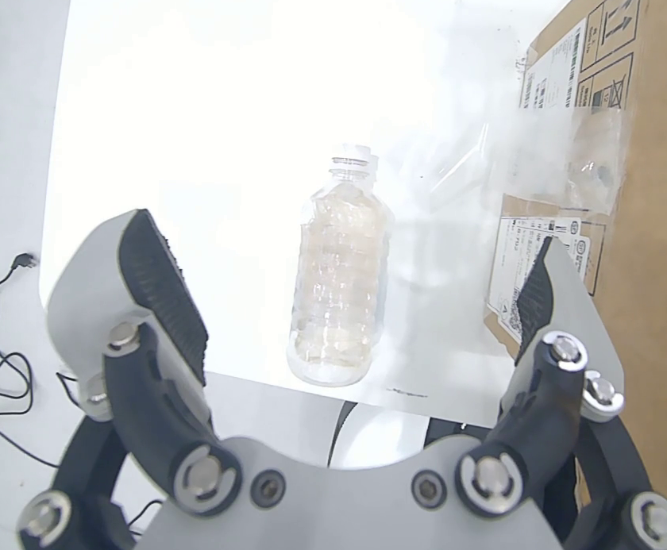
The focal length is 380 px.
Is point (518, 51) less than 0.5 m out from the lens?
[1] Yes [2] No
[1]
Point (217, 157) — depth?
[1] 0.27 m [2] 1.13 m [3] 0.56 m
[1]
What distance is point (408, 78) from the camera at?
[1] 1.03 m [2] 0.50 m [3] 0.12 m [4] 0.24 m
[4]
